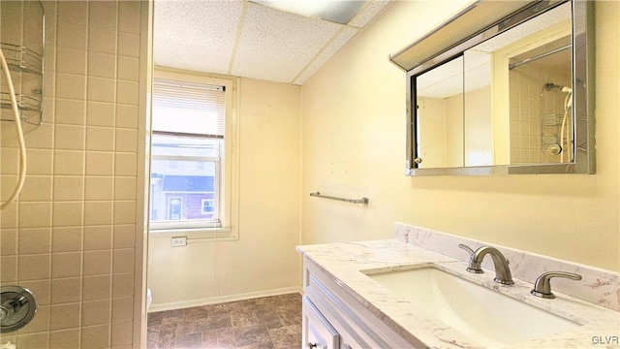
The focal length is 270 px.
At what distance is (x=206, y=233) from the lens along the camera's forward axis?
2648 mm

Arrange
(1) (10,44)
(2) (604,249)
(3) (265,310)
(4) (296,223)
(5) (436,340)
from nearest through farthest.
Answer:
(5) (436,340) → (2) (604,249) → (1) (10,44) → (3) (265,310) → (4) (296,223)

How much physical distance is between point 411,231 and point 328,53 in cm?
159

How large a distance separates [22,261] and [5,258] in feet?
0.17

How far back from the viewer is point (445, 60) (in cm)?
125

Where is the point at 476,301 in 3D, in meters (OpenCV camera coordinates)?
(0.56, 0.43, 0.90)

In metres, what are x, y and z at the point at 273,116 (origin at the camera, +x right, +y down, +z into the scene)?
(-0.39, -0.62, 2.90)

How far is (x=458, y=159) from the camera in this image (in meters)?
1.19

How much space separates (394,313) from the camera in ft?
2.17

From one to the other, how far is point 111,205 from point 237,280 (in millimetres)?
1909

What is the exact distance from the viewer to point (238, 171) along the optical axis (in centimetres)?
276

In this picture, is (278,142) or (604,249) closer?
(604,249)

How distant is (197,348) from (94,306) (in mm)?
1126

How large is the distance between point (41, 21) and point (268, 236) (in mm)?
2294

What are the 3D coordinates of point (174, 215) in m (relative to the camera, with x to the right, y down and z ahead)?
(-1.31, 0.40, 2.61)

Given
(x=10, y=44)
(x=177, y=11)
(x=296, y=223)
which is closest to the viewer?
(x=10, y=44)

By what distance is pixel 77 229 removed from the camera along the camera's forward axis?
105cm

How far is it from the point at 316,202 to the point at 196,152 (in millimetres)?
1285

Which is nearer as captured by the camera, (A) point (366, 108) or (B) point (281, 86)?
(A) point (366, 108)

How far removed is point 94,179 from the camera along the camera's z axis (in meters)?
1.08

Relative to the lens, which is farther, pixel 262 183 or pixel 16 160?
pixel 262 183

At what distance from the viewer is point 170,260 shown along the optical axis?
2.53 m

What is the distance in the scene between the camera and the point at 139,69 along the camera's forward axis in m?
1.13
